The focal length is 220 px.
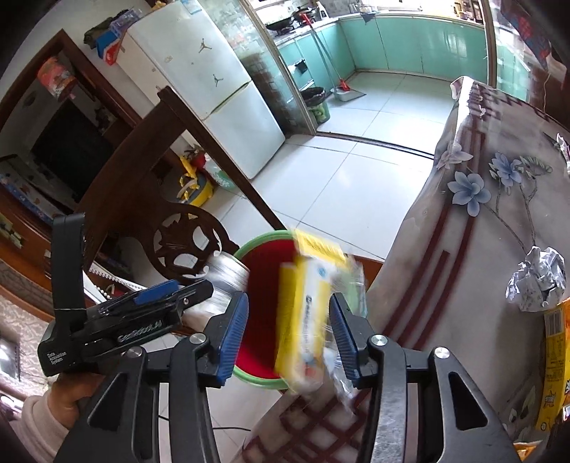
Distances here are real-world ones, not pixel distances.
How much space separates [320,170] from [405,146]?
0.59 m

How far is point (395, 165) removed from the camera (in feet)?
3.74

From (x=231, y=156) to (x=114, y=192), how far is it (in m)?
1.23

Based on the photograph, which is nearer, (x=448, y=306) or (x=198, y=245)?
(x=448, y=306)

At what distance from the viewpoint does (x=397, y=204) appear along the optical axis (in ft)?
3.37

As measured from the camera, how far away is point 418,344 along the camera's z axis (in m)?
0.15

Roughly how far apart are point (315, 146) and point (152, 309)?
5.257 feet

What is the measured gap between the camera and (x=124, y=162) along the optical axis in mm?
294

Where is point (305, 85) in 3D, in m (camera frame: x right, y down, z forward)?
(0.171, -1.369, 1.588)

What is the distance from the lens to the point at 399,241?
0.726 feet

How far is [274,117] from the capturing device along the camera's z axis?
65.64 inches

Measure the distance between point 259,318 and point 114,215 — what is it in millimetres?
366

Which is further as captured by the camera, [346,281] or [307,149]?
[307,149]

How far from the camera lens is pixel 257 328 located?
443 mm

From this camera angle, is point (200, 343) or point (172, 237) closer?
point (200, 343)

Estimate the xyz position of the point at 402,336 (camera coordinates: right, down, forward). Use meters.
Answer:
(0.102, 0.084, 0.159)

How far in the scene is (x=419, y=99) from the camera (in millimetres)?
1348

